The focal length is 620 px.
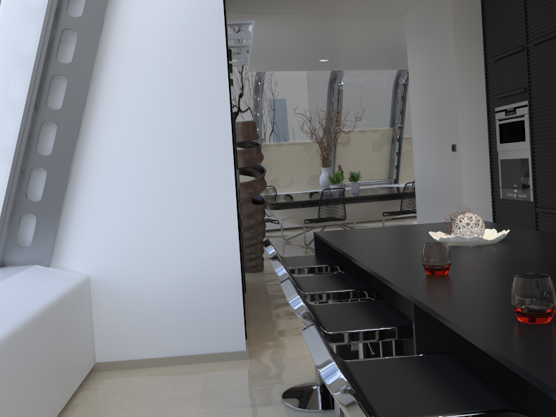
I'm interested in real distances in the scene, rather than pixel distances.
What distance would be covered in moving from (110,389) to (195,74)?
2.01 meters

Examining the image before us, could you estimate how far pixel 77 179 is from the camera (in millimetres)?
4017

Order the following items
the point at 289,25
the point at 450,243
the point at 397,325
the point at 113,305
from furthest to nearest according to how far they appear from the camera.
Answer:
1. the point at 289,25
2. the point at 113,305
3. the point at 450,243
4. the point at 397,325

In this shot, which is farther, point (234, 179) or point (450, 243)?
point (234, 179)

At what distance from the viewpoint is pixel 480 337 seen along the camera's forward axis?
4.43 ft

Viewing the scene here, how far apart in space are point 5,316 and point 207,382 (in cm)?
135

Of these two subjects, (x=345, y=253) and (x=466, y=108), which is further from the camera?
(x=466, y=108)

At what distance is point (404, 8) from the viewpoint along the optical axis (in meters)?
6.81

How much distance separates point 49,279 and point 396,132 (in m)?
10.3

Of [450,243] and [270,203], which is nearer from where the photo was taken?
[450,243]

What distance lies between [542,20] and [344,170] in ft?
27.5

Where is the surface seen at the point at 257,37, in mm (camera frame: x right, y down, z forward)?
(-258, -2161, 7828)

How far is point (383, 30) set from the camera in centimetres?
789

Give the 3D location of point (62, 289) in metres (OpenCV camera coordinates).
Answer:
(-1.21, 0.45, 3.51)

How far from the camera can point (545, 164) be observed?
481cm

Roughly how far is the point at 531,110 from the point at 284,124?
768 centimetres

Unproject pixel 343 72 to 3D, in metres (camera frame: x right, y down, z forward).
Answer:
(1.26, -2.61, 11.96)

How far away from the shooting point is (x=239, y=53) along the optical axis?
10.6 metres

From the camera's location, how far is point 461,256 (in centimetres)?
244

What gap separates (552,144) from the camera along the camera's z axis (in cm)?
468

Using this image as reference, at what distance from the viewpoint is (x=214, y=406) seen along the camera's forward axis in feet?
11.1

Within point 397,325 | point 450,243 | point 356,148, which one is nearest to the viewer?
point 397,325

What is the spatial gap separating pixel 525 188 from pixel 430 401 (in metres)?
4.23
